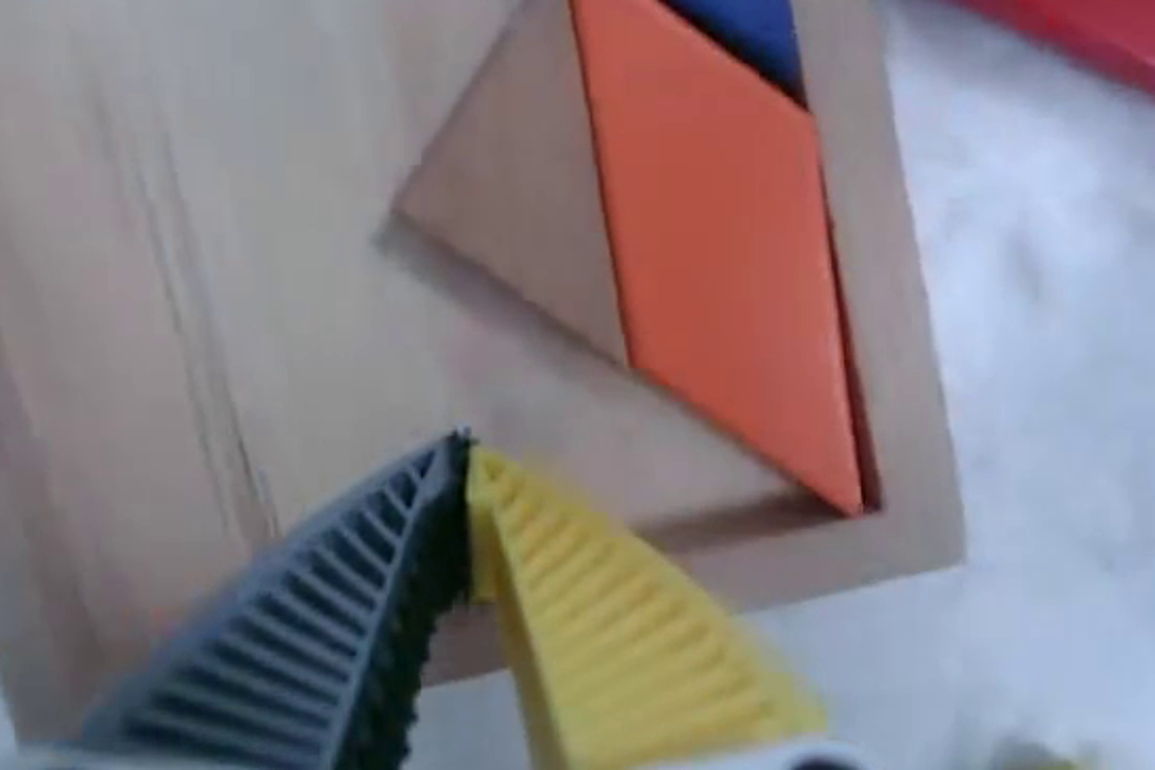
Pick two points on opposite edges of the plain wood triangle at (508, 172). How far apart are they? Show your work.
True span ≈ 2.4 cm
Edge pixels: (402, 189), (592, 159)
Span in the image = √((592 − 402)² + (189 − 159)²) = 192 px
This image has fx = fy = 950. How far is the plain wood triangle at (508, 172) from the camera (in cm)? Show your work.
Distance from the camera = focal length × true span ÷ span in the image = 950 × 2.4 ÷ 192 = 11.9 cm
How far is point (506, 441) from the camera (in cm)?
12.4
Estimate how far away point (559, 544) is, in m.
0.103
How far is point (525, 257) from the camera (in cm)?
11.7
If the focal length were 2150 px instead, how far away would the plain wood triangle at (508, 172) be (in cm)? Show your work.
Distance from the camera = focal length × true span ÷ span in the image = 2150 × 2.4 ÷ 192 = 26.9 cm
